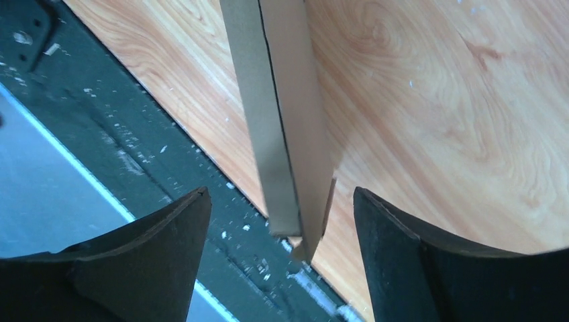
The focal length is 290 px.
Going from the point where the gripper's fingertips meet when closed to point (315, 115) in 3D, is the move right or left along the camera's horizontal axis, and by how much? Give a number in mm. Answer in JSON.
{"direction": "right", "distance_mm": 28}

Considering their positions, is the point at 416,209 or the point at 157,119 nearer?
the point at 416,209

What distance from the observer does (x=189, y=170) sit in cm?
26.6

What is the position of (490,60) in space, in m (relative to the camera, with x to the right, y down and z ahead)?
(0.130, -0.061, 0.177)

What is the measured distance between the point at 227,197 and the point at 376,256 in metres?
0.178

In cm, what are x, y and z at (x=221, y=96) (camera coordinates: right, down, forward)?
(-4.9, -5.1, 23.4)

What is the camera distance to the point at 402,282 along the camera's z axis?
0.280 feet

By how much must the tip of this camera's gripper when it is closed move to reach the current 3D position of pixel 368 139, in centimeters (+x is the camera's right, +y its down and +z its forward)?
(7.0, -3.3, 6.5)

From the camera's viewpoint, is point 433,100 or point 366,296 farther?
point 366,296

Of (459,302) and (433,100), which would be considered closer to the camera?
(459,302)

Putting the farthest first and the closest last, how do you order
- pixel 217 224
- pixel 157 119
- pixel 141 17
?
pixel 217 224
pixel 157 119
pixel 141 17

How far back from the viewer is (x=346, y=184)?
0.231 metres

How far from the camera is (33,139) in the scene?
30.3 centimetres

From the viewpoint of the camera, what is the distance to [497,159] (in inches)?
7.69

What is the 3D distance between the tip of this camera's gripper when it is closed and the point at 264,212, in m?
0.115

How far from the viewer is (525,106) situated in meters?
0.181

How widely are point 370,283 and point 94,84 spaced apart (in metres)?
0.278

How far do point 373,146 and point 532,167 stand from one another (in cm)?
10.4

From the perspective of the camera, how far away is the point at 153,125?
260 mm

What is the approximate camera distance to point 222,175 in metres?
0.261

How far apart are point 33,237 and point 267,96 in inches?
16.33

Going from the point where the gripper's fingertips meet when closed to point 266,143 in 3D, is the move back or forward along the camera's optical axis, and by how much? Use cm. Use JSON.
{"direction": "back", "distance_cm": 2.2}

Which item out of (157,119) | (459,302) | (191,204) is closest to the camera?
(459,302)

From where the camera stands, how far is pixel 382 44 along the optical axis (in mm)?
190

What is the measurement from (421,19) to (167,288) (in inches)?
7.88

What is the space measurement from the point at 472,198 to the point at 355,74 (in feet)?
0.409

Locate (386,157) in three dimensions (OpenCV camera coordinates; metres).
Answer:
(0.079, -0.002, 0.215)
